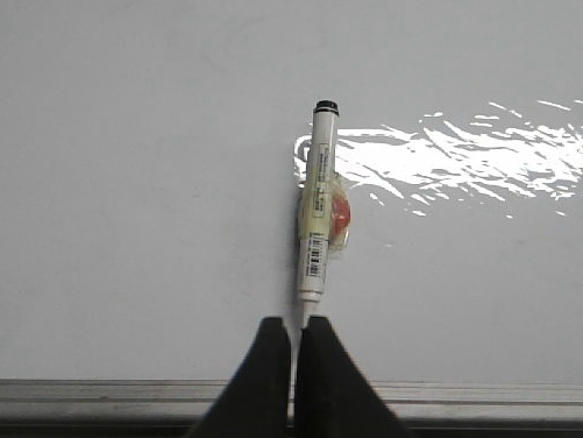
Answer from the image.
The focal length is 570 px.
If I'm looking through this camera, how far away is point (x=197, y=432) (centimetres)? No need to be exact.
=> 7 centimetres
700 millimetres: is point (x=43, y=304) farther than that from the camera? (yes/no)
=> No
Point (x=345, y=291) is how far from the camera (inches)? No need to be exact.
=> 13 inches
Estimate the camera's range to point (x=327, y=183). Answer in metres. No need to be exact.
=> 0.31 metres
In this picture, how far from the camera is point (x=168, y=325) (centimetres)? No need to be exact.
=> 30 centimetres
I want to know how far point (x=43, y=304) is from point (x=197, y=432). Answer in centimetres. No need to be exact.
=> 26 centimetres
